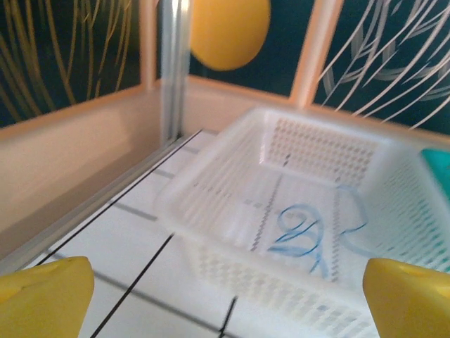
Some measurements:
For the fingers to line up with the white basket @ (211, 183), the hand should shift 0.018 m left.
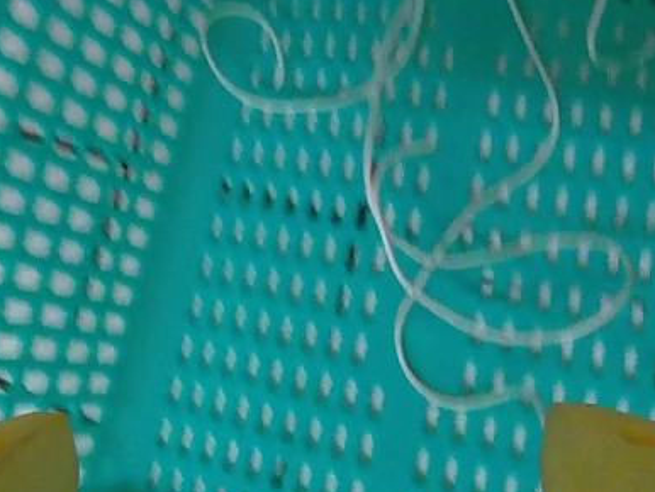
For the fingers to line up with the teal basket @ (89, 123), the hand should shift 0.067 m left.
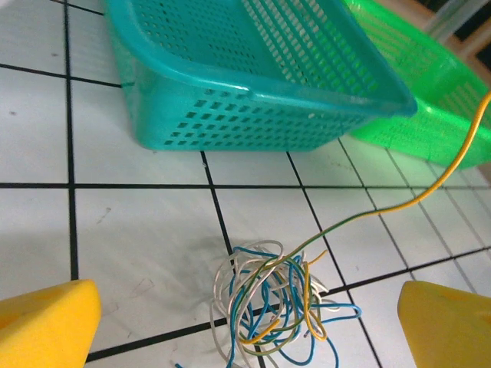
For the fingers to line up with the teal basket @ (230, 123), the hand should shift 0.012 m left.
